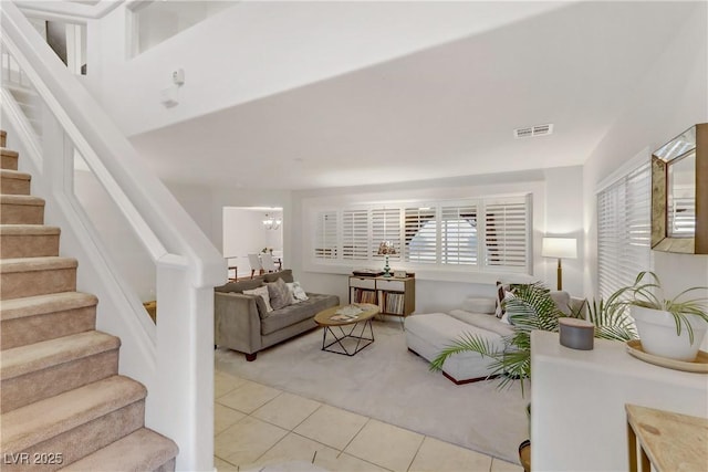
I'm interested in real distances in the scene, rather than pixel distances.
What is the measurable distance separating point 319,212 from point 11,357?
513 cm

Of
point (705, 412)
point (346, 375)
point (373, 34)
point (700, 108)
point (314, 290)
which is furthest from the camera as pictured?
point (314, 290)

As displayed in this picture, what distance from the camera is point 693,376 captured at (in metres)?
1.00

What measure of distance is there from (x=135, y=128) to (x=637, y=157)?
3.73 meters

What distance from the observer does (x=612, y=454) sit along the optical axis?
112cm

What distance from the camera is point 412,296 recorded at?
5.13 m

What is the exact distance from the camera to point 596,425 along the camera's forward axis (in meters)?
1.15

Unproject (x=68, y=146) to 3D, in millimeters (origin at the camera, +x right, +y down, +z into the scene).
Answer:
(-1609, -504, 1765)

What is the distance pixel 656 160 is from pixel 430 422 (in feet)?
7.20

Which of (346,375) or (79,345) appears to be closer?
(79,345)

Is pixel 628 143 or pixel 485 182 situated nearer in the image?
pixel 628 143

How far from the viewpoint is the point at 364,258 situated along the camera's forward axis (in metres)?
5.71

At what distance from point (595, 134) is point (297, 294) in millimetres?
4051

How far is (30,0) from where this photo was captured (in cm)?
272

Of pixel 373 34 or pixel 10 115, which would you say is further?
pixel 10 115

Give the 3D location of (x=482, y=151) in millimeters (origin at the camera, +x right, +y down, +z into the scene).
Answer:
(1363, -889, 3316)

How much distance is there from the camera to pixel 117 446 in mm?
1135

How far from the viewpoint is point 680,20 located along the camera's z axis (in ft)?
4.26

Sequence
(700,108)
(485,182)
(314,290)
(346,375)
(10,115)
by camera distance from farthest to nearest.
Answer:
(314,290) → (485,182) → (346,375) → (10,115) → (700,108)

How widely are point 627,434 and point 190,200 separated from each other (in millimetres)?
5919

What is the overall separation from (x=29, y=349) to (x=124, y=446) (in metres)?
0.54

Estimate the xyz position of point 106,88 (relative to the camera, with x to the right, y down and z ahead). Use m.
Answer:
(-2.31, -1.38, 2.93)

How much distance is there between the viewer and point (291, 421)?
8.05ft
